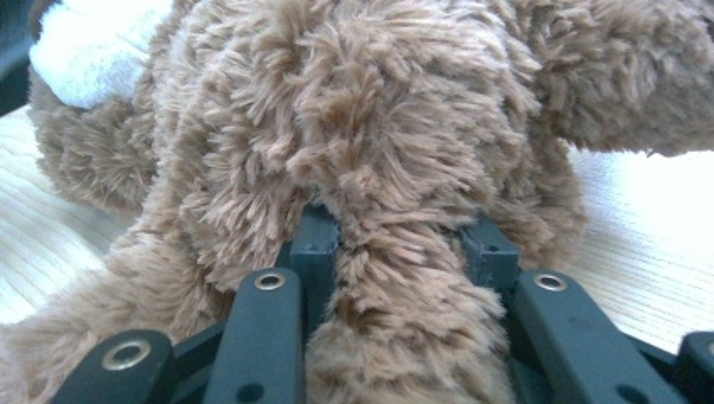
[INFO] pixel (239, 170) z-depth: 95 mm
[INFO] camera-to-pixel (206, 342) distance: 65 mm
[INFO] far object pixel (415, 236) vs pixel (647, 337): pixel (647, 337)
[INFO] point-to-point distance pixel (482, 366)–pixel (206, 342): 50 mm
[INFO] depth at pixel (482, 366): 67 mm
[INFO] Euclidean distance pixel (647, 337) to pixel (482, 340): 85 mm
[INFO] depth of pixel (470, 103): 84 mm
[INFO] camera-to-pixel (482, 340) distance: 69 mm
